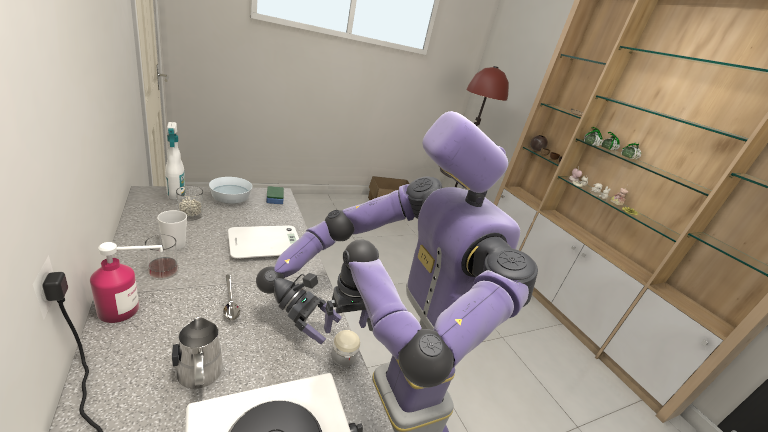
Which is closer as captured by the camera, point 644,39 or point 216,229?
point 216,229

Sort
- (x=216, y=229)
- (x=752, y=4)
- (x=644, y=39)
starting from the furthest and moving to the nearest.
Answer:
(x=644, y=39) → (x=752, y=4) → (x=216, y=229)

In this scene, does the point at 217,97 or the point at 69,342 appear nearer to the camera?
the point at 69,342

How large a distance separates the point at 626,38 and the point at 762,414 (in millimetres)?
2112

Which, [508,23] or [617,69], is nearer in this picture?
[617,69]

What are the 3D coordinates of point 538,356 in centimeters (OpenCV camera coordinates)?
(95.7, 87.0, 223.1)

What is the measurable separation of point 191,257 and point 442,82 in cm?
300.0

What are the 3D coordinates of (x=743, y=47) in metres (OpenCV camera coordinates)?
(1.781, -0.835, 1.785)

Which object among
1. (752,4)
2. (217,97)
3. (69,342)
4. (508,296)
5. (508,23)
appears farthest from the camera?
(508,23)

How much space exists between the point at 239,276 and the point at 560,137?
8.332ft

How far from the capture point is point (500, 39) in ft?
10.715

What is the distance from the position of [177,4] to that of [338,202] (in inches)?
75.20

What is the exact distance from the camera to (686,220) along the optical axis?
2011mm

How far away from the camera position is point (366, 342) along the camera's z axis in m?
2.040

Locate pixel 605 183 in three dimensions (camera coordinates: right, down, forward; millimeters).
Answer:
(1484, -218, 2414)

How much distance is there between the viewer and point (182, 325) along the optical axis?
2.770 ft

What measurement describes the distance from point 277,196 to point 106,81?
2.040ft

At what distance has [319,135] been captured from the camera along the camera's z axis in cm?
324.3

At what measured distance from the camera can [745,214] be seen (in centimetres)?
179.0

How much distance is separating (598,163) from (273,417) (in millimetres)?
2566

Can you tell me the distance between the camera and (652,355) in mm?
2026

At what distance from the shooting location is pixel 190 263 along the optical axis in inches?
40.63

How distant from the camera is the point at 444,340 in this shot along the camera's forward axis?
53.4cm
